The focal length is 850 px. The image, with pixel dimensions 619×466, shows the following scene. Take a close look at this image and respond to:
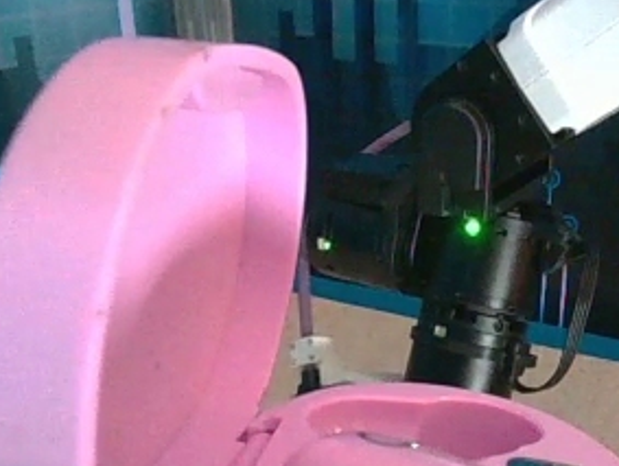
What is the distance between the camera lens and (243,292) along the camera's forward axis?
9.2cm

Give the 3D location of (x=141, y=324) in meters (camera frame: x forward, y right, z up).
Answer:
(0.070, -0.013, -0.007)

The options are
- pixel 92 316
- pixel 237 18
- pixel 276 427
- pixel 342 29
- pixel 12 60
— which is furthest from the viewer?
pixel 237 18

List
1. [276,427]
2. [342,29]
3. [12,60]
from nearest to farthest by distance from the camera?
[276,427]
[12,60]
[342,29]

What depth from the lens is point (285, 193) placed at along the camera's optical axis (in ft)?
0.30

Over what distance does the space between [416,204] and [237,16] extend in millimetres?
465

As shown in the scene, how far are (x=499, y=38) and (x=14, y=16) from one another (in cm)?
45.2

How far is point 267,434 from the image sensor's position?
80 mm

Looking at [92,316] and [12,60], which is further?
[12,60]

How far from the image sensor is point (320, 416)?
86 millimetres

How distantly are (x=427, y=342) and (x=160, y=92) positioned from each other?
378mm

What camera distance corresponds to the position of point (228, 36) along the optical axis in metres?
0.84

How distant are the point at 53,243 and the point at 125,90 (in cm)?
1.1

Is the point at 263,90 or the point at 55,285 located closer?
the point at 55,285

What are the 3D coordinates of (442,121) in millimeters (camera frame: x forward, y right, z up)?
(379, 60, 50)

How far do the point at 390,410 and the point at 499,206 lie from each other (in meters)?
0.33

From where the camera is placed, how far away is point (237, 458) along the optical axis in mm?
78

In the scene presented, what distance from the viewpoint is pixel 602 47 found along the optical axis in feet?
1.12

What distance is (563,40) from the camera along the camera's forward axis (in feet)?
1.15

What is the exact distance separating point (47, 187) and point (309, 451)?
1.09 inches

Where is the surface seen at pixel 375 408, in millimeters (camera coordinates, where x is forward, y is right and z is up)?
(90, 7, -19)

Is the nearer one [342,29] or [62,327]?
[62,327]

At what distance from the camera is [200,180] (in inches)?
3.05
